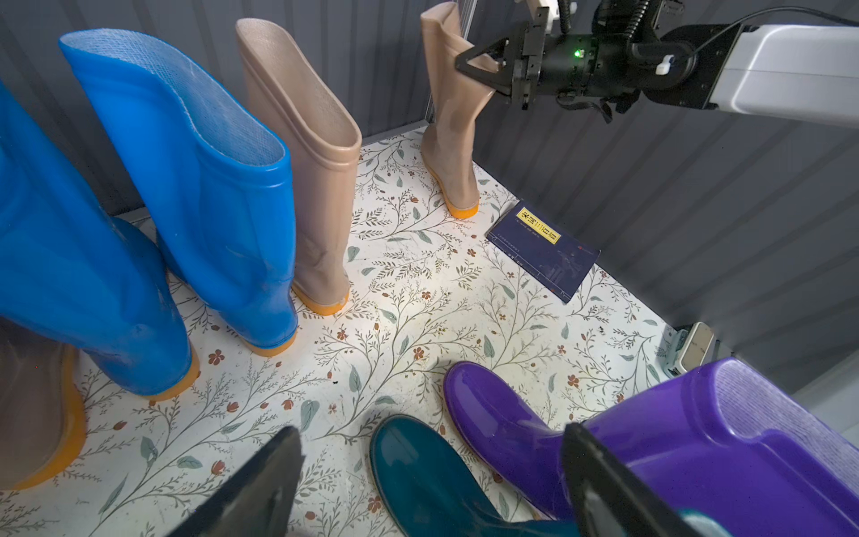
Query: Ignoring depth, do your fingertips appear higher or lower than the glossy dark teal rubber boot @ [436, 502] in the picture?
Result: higher
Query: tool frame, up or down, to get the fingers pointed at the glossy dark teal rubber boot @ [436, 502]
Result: down
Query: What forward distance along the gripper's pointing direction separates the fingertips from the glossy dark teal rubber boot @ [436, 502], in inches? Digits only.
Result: 3.6
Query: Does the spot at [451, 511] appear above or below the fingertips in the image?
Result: below
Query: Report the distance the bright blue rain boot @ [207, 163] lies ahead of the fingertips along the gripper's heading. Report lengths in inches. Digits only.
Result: 4.5
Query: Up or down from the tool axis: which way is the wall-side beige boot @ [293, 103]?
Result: up
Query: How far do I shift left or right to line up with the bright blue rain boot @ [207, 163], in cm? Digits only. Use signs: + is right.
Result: -12.6
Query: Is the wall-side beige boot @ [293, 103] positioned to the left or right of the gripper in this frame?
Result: left
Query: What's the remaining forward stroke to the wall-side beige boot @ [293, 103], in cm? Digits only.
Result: 17.7
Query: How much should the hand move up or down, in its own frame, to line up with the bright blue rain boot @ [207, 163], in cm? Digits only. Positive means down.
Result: -6.1
